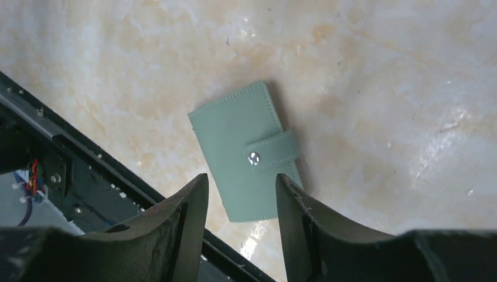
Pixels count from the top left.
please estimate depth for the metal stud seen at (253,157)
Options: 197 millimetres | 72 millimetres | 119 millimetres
197 millimetres
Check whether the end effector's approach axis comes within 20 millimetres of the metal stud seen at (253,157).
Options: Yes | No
No
